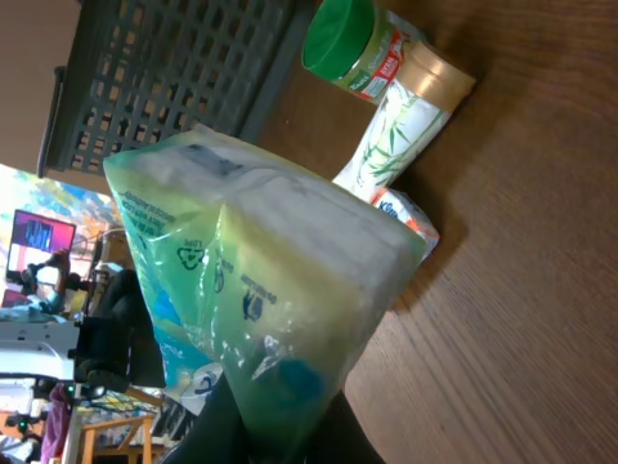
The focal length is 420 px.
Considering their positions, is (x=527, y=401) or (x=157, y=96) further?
(x=157, y=96)

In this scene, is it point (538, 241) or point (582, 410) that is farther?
point (538, 241)

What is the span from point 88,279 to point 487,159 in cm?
249.9

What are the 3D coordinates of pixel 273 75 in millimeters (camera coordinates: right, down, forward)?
(-53, -230, 612)

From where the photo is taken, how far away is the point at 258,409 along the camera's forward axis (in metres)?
0.065

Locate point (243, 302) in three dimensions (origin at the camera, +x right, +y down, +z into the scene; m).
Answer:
(-0.010, 0.011, 0.064)

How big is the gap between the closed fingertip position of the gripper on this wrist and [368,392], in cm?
23.1

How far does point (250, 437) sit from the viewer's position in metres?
0.067

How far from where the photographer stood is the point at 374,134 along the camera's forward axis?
30.7 centimetres

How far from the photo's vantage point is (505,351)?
23.0 centimetres

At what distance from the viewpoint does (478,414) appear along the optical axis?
0.763 ft

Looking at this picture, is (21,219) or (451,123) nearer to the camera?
(451,123)

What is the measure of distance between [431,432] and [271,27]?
51.9cm

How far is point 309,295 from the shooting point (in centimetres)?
6.1

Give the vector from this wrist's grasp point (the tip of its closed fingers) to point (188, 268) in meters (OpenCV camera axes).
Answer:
(-0.012, -0.028, -0.024)

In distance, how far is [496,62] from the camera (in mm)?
288

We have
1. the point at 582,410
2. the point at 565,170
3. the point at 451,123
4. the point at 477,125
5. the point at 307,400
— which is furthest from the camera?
the point at 451,123

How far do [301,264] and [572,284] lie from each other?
198 millimetres

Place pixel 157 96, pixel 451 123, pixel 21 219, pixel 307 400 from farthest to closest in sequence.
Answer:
pixel 21 219 > pixel 157 96 > pixel 451 123 > pixel 307 400

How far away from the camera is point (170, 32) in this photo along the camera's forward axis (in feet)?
1.685

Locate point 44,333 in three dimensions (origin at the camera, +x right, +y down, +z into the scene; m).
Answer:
(-0.342, 0.131, 0.510)

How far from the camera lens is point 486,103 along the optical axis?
28.6 cm

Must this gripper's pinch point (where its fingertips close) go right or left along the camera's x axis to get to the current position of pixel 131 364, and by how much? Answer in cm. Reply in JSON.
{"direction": "left", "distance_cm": 23.6}

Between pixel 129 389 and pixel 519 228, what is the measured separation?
555 mm

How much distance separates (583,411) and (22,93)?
1.013 metres

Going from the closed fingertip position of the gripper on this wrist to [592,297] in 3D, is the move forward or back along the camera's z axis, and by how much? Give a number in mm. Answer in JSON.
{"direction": "forward", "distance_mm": 109}

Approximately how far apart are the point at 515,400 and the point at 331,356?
0.648 ft
